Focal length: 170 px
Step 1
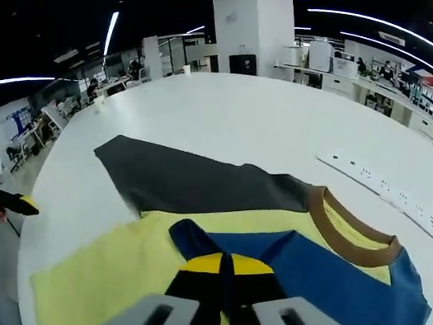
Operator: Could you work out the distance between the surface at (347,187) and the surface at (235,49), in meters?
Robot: 2.712 metres
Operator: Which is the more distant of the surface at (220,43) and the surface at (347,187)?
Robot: the surface at (220,43)
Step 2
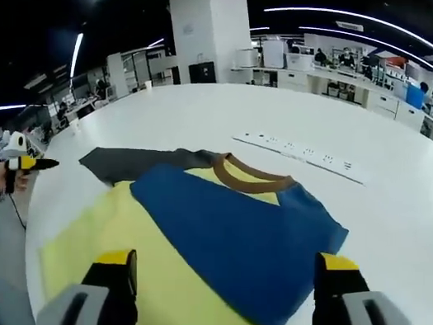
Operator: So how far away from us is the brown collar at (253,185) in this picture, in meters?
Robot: 0.245 metres
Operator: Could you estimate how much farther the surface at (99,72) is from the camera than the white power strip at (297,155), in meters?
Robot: 3.826 metres
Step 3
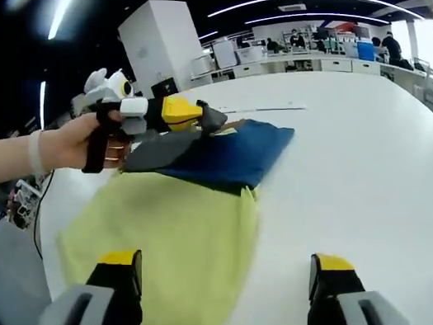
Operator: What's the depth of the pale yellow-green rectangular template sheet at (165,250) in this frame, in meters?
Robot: 0.154 metres
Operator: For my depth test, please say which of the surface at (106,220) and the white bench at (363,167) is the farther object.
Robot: the surface at (106,220)
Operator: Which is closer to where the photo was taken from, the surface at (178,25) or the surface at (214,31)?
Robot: the surface at (178,25)
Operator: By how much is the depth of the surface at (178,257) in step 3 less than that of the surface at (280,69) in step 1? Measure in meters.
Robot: 2.049 metres
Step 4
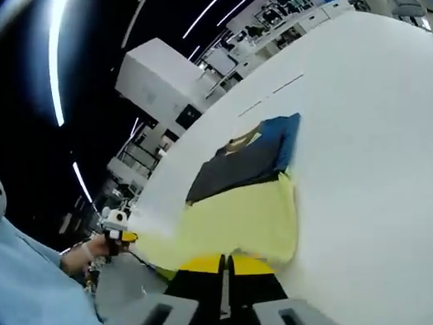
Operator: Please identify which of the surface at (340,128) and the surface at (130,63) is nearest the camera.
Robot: the surface at (340,128)
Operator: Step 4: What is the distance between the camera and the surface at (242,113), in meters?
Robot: 0.645 metres
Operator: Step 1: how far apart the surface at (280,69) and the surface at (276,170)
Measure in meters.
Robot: 2.541 metres
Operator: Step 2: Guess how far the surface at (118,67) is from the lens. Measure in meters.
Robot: 4.422 metres
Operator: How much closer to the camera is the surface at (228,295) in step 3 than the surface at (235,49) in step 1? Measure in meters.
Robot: 2.151 metres
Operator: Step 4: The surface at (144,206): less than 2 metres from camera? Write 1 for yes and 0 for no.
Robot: 1
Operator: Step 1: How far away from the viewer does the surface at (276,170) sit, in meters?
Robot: 0.238 metres
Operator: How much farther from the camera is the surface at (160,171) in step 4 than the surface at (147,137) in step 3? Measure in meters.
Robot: 1.221 metres
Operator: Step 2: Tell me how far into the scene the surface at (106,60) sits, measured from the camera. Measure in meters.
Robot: 4.095 metres
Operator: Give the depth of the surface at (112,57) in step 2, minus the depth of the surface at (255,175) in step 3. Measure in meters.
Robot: 3.962 metres
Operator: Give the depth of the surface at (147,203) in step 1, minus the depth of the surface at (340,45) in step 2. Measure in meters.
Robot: -3.446 metres
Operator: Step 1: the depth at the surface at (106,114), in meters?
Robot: 0.633 metres
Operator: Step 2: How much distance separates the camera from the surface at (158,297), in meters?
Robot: 0.130 metres
